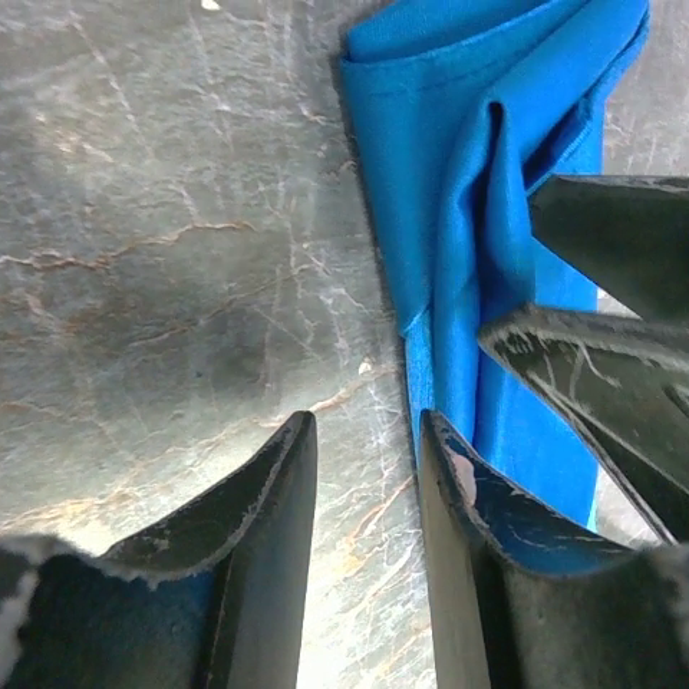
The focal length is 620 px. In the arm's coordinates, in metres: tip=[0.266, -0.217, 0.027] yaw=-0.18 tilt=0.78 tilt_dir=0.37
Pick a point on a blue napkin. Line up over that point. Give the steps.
Blue napkin: at (478, 78)
Spot straight below the gripper: (316, 389)
Error right in the picture ~ 0.040 m
Error up in the picture ~ 0.073 m
Picture right, in the arm's axes = (cos(yaw), sin(yaw)) = (cos(-0.18), sin(-0.18)) = (0.984, -0.179)
Picture up, in the arm's axes = (-sin(yaw), cos(yaw)) = (0.179, 0.984)
Move = error right * picture right + error up * picture up = 0.040 * (0.984, -0.179) + 0.073 * (0.179, 0.984) = (0.052, 0.065) m
New position = tip + move = (0.266, -0.217) + (0.052, 0.065) = (0.318, -0.152) m
Distance to move = sqrt(0.052**2 + 0.065**2) = 0.083 m
Already lined up (within 0.02 m)? 0.083 >= 0.02, so no
